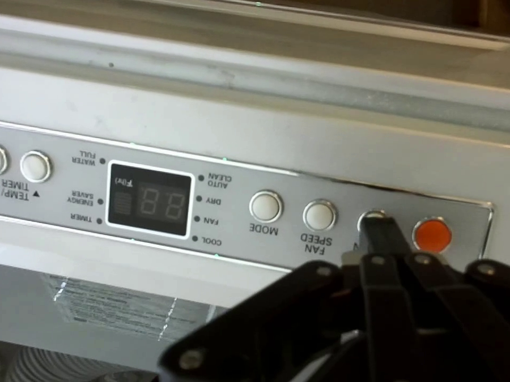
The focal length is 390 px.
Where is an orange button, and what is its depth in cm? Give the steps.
Position in the image: (433, 235)
Endpoints: (412, 235), (451, 235)
Apparent size = 451 - 412 = 39 px
Real size ≈ 1.8 cm
Depth = focal length × real size / apparent size = 390 × 1.8 / 39 = 18.0 cm
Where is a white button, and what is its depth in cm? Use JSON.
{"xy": [374, 214], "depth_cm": 18.0}
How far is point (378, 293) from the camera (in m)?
0.102
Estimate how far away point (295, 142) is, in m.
0.178
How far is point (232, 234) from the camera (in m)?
0.188
